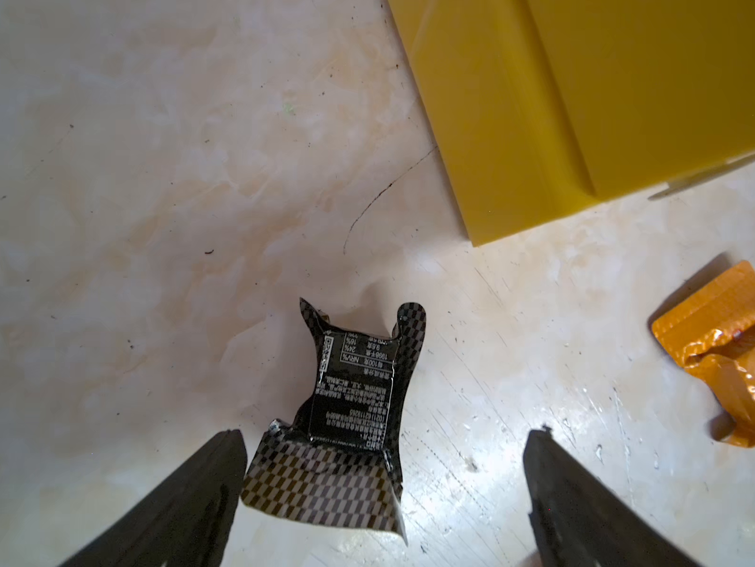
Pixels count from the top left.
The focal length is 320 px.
[INFO] the black cookie packet at column 324, row 473 lateral offset from jaws: Left: 2.1 centimeters
[INFO] Aim at the black cookie packet at column 324, row 473 image vertical direction: Down
[INFO] fingertip plane to the black cookie packet at column 324, row 473: 1.5 centimeters
